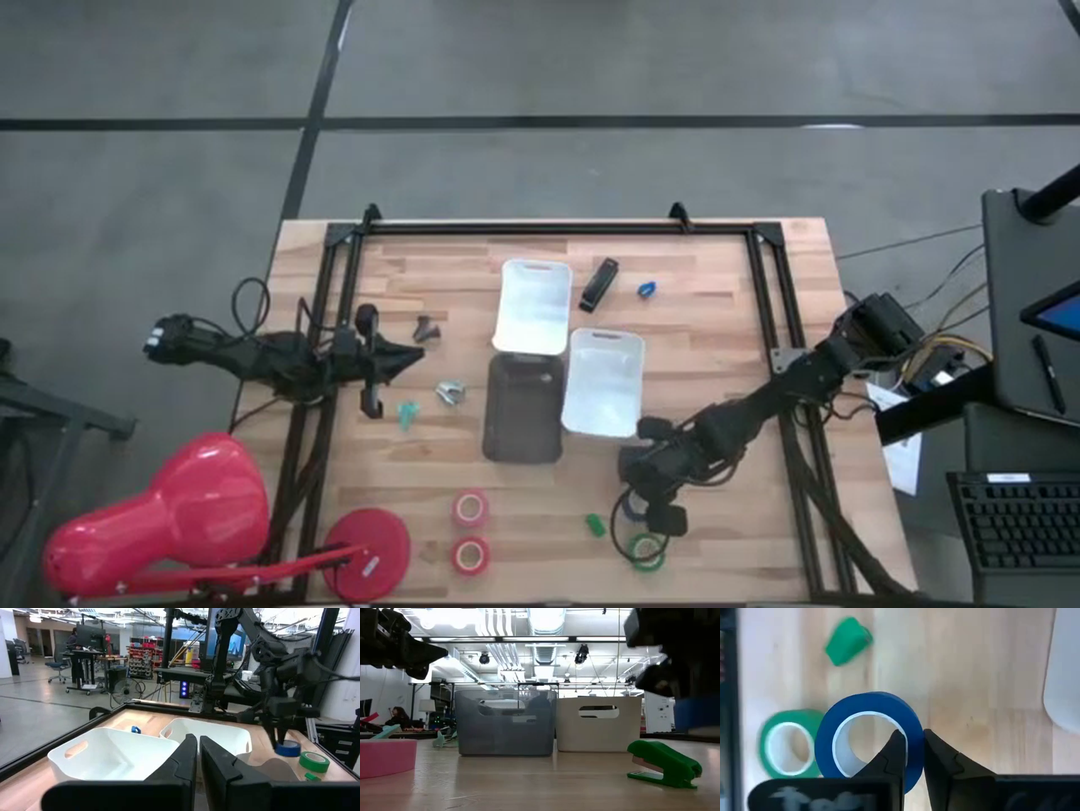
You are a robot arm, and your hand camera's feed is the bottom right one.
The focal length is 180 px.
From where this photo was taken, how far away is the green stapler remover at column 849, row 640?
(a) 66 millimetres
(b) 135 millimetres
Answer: (b) 135 millimetres
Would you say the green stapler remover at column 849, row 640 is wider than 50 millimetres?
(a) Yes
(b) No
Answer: (b) No
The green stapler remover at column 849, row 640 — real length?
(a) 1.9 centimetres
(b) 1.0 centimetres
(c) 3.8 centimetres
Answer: (c) 3.8 centimetres
